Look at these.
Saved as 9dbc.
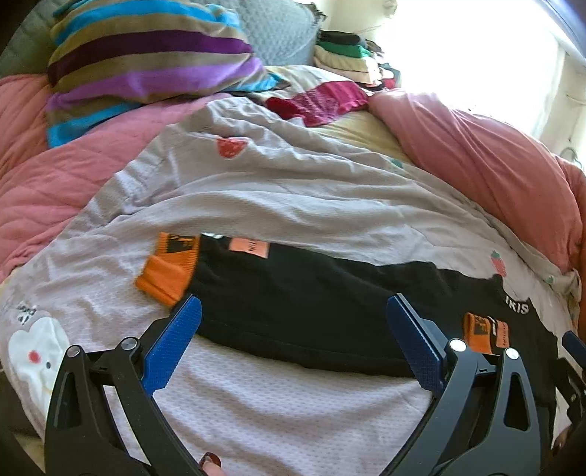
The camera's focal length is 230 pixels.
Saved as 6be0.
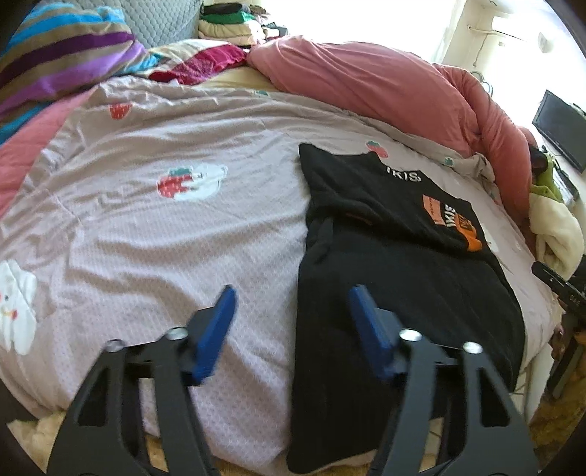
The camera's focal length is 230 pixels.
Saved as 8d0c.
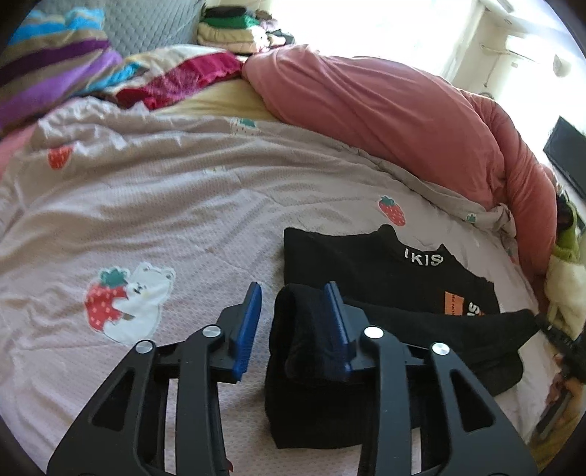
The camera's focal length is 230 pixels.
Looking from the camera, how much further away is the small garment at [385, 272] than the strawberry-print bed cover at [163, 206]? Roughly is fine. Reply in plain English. 4 cm more distance.
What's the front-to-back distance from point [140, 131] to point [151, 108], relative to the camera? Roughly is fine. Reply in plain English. It's 10 cm farther away.
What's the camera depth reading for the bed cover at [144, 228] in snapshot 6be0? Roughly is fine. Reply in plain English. The camera is 20 cm from the bed cover at [144, 228] in snapshot 6be0.
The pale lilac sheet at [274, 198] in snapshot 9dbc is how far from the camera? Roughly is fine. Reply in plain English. The camera is 28 cm from the pale lilac sheet at [274, 198] in snapshot 9dbc.
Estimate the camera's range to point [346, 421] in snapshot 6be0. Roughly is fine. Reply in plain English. Depth: 12 cm.
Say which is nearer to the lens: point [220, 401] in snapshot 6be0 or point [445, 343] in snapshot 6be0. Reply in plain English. Point [220, 401] in snapshot 6be0 sits closer.
